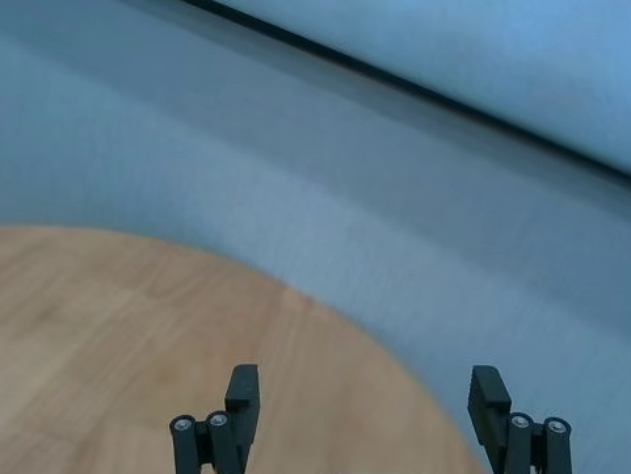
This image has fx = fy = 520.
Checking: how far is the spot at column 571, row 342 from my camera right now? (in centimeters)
Around 46.5 cm
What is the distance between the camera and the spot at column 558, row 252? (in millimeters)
Around 447 mm
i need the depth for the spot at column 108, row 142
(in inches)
Around 24.3 in
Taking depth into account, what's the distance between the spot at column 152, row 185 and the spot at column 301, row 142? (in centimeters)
Around 20.1 cm
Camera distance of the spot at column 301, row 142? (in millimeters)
Around 517 mm
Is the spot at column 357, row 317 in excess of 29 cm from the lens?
Yes
